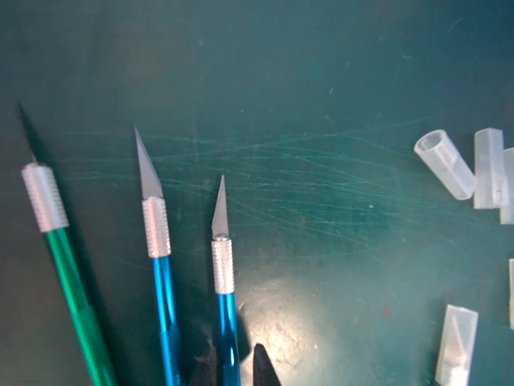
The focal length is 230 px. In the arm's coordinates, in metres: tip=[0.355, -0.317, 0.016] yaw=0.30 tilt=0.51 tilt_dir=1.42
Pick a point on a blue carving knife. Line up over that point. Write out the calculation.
Blue carving knife: at (224, 268)
Spot straight below the gripper: (234, 345)
Error right in the picture: about -0.005 m
Error up in the picture: about 0.031 m
Picture right, in the arm's axes = (cos(yaw), sin(yaw)) = (cos(0.30), sin(0.30)) = (0.955, 0.296)
Picture up, in the arm's axes = (-sin(yaw), cos(yaw)) = (-0.296, 0.955)
Move = error right * picture right + error up * picture up = -0.005 * (0.955, 0.296) + 0.031 * (-0.296, 0.955) = (-0.014, 0.028) m
Goal = tip + move = (0.355, -0.317) + (-0.014, 0.028) = (0.341, -0.289) m
Distance to move = sqrt((-0.014)^2 + 0.028^2) = 0.031 m
Lined up already (within 0.02 m)? 0.031 >= 0.02, so no
